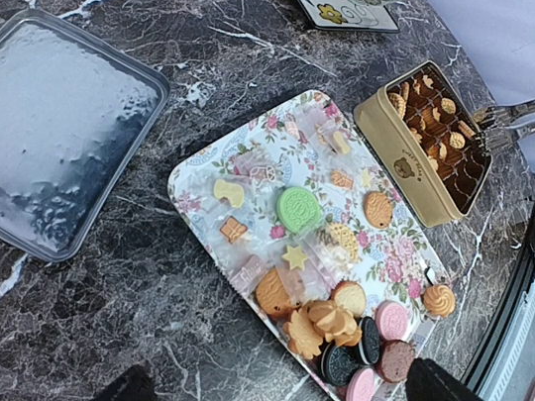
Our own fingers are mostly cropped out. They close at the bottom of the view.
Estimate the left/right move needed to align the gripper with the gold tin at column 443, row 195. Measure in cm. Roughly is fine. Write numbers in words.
Nineteen centimetres to the right.

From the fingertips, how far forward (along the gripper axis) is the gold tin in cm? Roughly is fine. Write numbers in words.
Twenty-seven centimetres.

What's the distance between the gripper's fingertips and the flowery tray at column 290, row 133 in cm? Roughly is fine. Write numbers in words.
Twenty-seven centimetres.

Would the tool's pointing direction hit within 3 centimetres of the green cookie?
No.

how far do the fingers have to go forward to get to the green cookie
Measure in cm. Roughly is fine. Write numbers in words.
Twenty-two centimetres.

